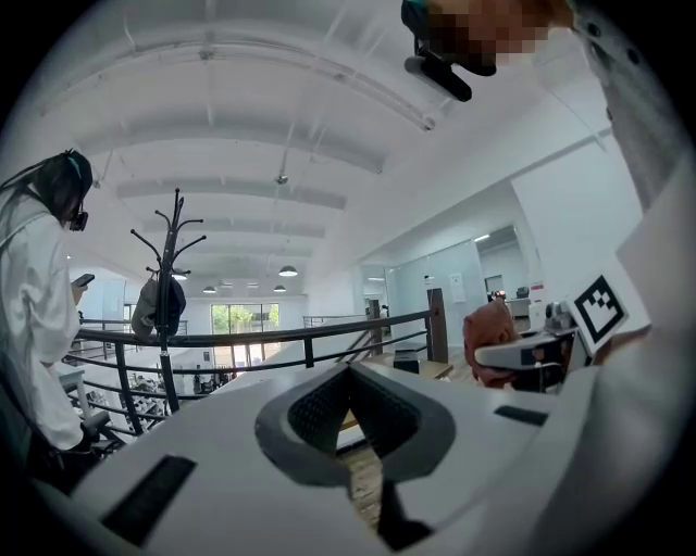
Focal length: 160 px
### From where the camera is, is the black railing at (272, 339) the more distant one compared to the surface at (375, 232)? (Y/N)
N

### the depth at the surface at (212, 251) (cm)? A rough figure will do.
It's roughly 438 cm from the lens.

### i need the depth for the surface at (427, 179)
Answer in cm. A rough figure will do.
About 196 cm.

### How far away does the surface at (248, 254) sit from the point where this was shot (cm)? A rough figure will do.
The surface at (248, 254) sits about 493 cm away.

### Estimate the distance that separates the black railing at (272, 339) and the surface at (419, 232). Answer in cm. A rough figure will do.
Somewhere around 260 cm.

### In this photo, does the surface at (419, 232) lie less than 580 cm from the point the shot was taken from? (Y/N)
Y

